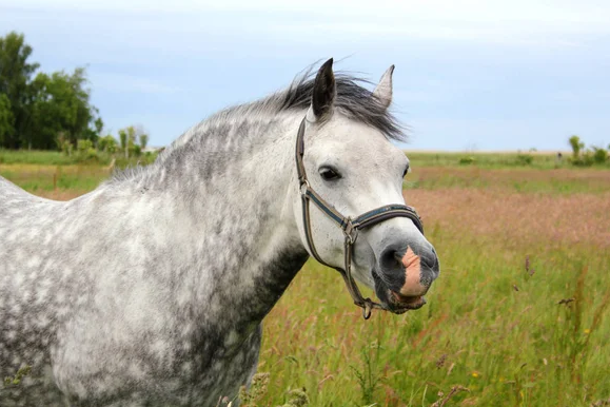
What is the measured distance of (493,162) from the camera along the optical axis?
4217 centimetres

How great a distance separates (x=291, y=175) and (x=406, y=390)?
219 cm

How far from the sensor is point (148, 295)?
2638 millimetres

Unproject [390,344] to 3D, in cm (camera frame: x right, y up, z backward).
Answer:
(65, -107, -440)

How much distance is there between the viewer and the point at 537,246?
28.6 ft

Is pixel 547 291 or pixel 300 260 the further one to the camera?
pixel 547 291

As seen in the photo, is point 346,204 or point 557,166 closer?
point 346,204

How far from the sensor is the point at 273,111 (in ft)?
9.12

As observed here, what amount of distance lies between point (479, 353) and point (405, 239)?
8.67 ft

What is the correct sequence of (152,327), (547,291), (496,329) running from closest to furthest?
(152,327) → (496,329) → (547,291)

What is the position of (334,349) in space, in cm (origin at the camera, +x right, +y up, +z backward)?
(22, -109, -434)

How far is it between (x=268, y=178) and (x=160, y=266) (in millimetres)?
649

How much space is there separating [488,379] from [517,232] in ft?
18.4

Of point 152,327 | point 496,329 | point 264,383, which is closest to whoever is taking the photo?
point 264,383

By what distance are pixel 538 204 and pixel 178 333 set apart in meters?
12.2

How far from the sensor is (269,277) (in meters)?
2.60

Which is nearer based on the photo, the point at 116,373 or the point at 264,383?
the point at 264,383

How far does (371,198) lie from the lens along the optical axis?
2.29m

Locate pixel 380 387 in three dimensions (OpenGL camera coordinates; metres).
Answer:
(0.50, -1.20, -3.79)

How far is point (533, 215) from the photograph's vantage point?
11.2 metres

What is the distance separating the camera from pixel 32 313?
2.88m

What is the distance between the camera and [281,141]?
2.63 meters

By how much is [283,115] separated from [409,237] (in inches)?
36.9
